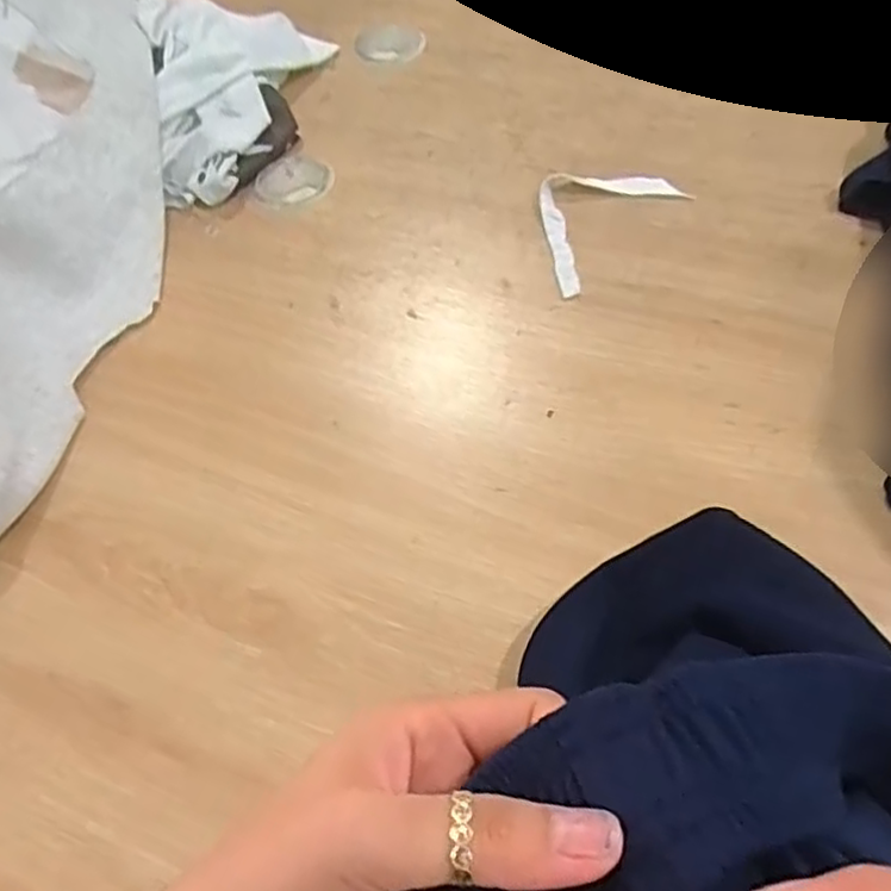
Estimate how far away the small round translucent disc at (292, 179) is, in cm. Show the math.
Edges: (253, 194), (328, 166)
Physical size ≈ 6.3 cm
Size in pixels = √((328 - 253)² + (194 - 166)²) = 80 px
Focal length ≈ 780 px
Distance from the camera = focal length × physical size / size in pixels = 780 × 6.3 / 80 = 61.4 cm
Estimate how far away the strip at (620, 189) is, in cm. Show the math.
Edges: (538, 199), (693, 199)
Physical size ≈ 11.3 cm
Size in pixels = 693 - 538 = 155 px
Distance from the camera = focal length × physical size / size in pixels = 780 × 11.3 / 155 = 56.9 cm
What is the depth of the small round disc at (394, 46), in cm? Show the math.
Edges: (354, 43), (426, 43)
Physical size ≈ 6.5 cm
Size in pixels = 426 - 354 = 72 px
Distance from the camera = focal length × physical size / size in pixels = 780 × 6.5 / 72 = 70.4 cm
